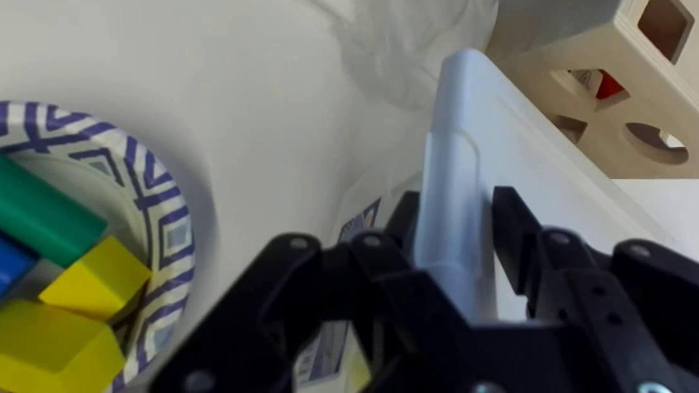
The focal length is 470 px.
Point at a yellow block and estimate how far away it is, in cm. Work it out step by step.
Pixel: (105, 277)
Edge pixels: (74, 262), (118, 310)
Apparent size = sqrt((118 - 74)^2 + (310 - 262)^2) = 65 px
Real size ≈ 3.0 cm
Depth = focal length * real size / apparent size = 470 * 3.0 / 65 = 21.7 cm
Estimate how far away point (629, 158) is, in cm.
31.7
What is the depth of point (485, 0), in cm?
31.5
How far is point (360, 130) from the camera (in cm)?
32.2
